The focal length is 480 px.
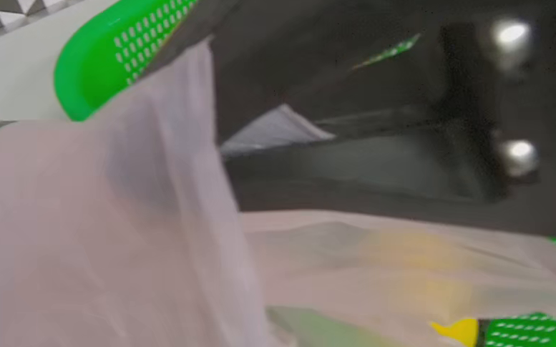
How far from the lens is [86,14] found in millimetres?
515

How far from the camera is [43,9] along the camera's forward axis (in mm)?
543

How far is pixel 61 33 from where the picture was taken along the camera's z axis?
19.62 inches

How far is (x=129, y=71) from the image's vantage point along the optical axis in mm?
400
